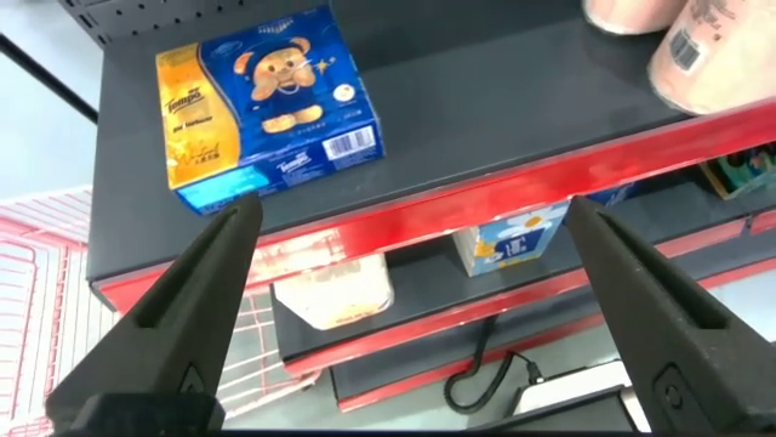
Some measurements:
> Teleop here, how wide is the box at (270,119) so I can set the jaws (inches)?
6 inches.
